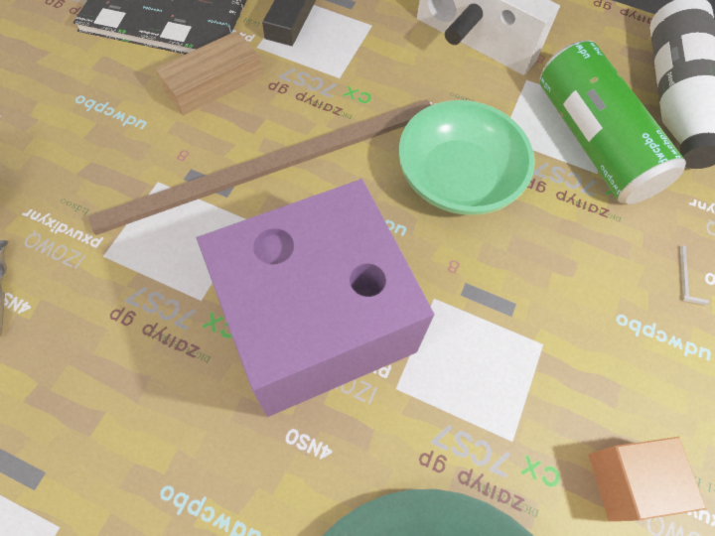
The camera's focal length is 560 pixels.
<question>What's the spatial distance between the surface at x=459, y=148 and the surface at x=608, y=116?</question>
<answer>About 11.4 centimeters.</answer>
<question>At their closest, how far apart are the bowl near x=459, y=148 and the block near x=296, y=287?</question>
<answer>About 5.0 centimeters.</answer>
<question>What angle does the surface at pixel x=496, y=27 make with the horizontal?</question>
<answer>About 90 deg.</answer>
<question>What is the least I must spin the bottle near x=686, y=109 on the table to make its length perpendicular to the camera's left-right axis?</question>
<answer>About 3 deg.</answer>
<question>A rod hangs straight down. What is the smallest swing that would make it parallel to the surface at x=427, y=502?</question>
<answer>About 73 deg.</answer>
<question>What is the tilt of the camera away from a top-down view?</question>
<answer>About 25 deg.</answer>
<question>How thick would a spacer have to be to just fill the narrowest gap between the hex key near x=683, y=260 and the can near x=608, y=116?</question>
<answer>About 4.5 centimeters.</answer>
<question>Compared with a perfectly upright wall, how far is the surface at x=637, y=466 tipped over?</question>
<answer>About 90 deg.</answer>
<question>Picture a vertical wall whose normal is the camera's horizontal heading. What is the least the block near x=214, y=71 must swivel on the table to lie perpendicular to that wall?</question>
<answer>About 49 deg.</answer>
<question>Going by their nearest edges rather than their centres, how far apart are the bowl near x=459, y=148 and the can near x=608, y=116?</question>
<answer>About 4.4 centimeters.</answer>
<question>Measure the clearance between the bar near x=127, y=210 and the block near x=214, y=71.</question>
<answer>About 7.0 centimeters.</answer>
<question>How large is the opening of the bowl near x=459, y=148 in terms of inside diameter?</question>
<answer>About 9.7 centimeters.</answer>
